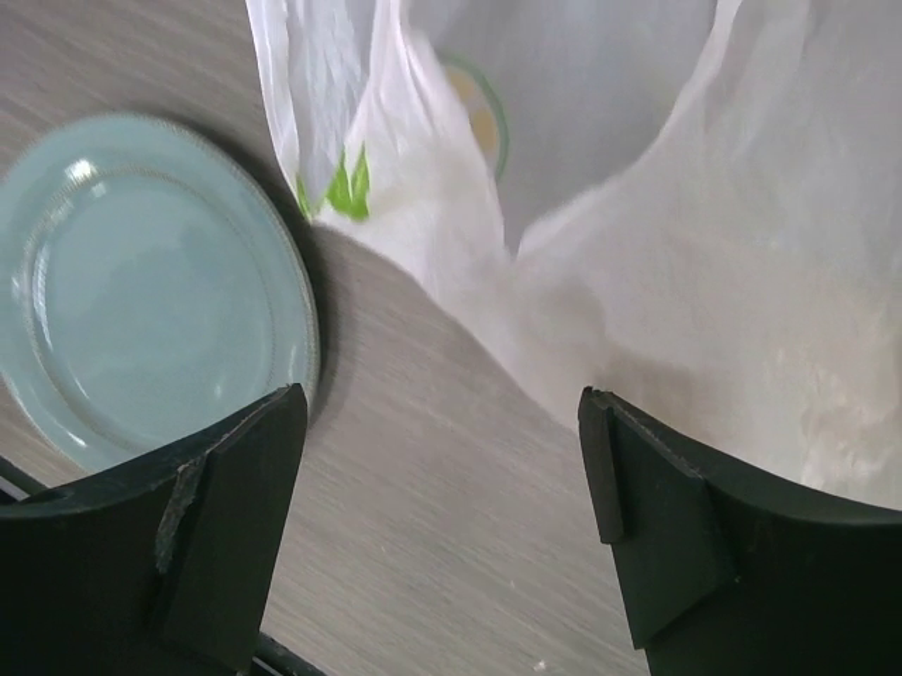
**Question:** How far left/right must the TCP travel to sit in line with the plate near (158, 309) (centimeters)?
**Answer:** 16.6 cm to the left.

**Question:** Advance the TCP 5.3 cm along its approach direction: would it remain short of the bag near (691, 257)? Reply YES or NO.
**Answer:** NO.

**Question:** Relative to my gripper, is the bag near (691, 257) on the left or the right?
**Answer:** Right.

